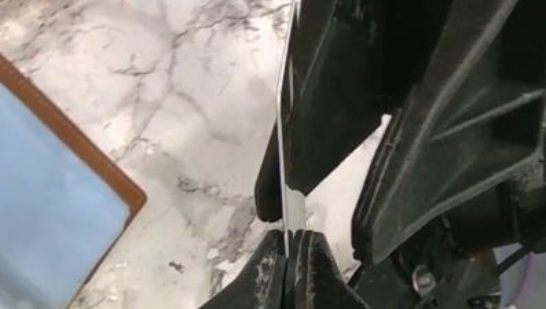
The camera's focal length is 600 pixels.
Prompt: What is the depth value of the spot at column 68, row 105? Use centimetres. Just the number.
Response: 30.6

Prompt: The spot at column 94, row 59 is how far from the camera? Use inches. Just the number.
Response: 12.8

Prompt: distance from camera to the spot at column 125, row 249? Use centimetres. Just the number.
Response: 30.4

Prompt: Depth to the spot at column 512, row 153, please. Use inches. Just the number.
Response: 7.2

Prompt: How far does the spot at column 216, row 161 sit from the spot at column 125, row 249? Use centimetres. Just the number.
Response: 8.3

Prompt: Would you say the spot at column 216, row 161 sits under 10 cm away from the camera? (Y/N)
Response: N

